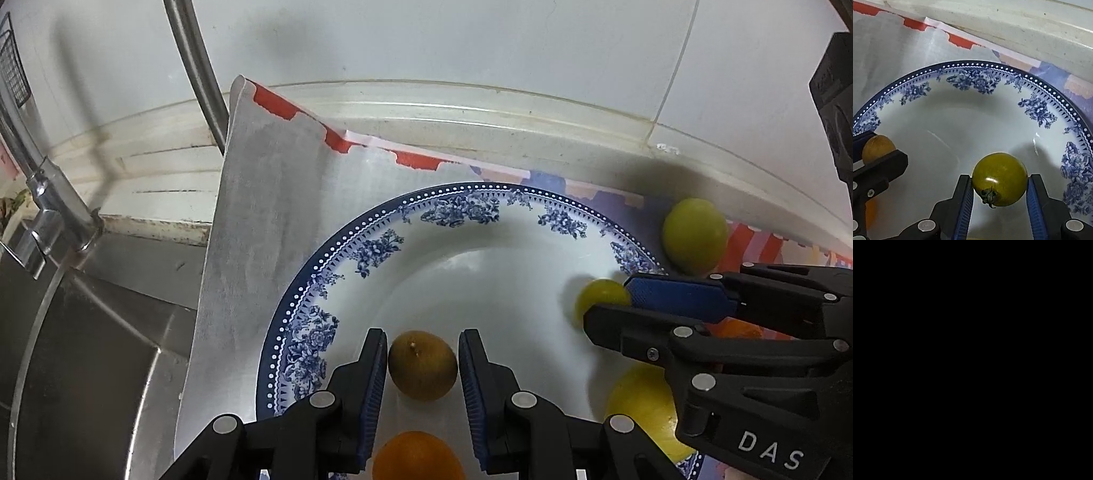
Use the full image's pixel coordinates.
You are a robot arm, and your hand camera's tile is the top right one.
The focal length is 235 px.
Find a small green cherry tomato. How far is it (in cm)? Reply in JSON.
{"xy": [1000, 186], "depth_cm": 10.7}
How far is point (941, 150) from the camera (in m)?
0.163
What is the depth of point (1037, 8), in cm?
15.1
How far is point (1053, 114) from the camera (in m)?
0.151
